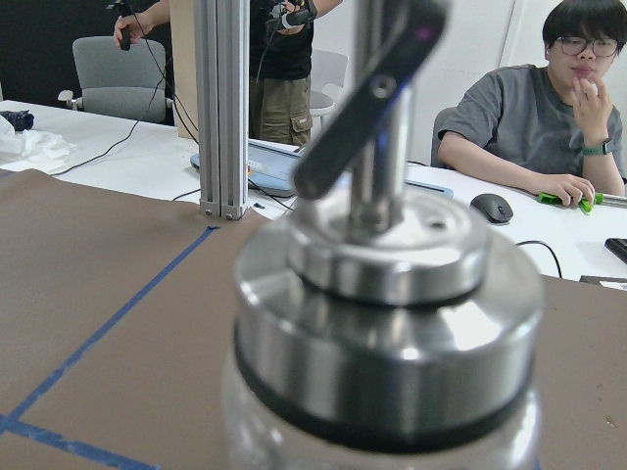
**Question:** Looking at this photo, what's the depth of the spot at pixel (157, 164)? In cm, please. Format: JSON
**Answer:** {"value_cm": 113.2}

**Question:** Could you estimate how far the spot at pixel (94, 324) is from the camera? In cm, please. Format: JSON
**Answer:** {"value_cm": 44.8}

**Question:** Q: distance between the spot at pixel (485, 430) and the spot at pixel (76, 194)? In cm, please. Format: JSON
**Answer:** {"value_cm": 69.5}

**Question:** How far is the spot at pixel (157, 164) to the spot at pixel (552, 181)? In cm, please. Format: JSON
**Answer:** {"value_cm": 96.1}

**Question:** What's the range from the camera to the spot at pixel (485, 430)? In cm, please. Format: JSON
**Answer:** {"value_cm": 18.1}

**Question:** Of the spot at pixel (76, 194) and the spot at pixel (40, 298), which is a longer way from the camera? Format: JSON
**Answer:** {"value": "spot at pixel (76, 194)"}

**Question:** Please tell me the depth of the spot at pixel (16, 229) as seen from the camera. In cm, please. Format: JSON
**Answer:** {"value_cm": 59.7}

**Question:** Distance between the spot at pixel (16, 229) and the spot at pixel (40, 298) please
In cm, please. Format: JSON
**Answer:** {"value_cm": 17.6}

